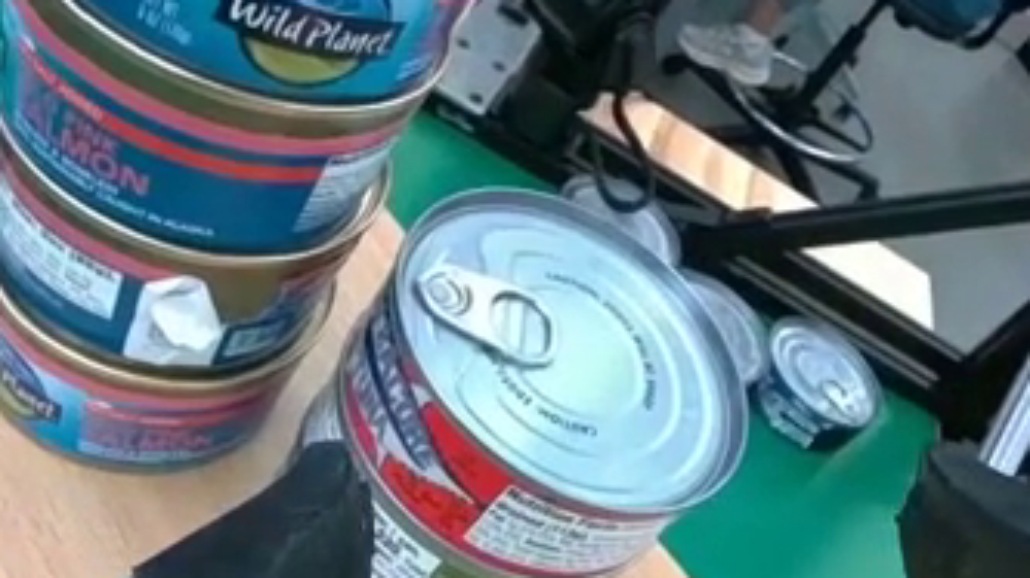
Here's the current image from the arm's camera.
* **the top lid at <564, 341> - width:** 8.2 cm
